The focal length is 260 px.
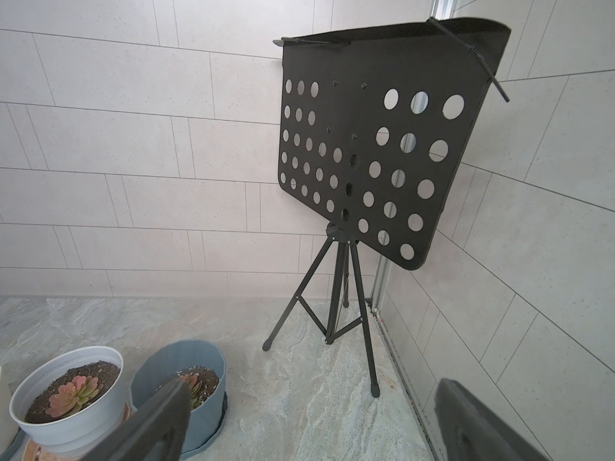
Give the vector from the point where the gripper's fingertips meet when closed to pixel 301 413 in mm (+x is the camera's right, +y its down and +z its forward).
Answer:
(-14, 273, 388)

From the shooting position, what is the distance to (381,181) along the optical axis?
0.386 meters

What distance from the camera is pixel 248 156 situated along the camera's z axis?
2.107 ft

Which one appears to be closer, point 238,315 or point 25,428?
point 25,428

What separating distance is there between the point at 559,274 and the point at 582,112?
17.6 cm

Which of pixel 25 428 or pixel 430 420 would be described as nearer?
pixel 25 428

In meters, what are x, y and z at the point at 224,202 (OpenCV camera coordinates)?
(-0.216, -0.065, 0.679)

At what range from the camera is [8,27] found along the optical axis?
525 millimetres

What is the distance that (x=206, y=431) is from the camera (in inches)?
16.02

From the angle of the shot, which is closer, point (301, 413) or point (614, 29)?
point (614, 29)

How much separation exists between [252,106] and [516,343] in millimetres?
640

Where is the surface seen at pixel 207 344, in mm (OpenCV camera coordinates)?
(-186, 197, 473)

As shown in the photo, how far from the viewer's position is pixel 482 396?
1.317ft

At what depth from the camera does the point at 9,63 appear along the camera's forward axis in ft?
1.784

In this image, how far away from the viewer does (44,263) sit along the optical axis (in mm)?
702

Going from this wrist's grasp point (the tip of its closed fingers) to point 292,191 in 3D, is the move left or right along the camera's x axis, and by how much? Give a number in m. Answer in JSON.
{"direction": "left", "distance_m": 0.036}

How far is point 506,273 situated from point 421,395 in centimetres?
34.3

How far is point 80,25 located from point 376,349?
90.3cm

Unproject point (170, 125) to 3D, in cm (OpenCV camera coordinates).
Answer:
(-31.2, -22.2, 60.6)

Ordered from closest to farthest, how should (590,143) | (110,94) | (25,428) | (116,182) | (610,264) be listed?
(610,264)
(590,143)
(25,428)
(110,94)
(116,182)

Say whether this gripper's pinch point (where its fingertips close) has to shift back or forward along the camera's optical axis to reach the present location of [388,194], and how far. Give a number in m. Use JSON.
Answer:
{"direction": "forward", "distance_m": 0.287}

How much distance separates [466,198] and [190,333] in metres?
0.670

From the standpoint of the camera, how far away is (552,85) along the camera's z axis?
33.1 centimetres

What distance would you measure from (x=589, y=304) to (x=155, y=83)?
0.793 metres

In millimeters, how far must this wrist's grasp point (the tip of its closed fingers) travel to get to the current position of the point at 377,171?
342

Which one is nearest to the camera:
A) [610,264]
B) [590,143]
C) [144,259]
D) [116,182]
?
[610,264]

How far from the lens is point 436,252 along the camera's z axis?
538mm
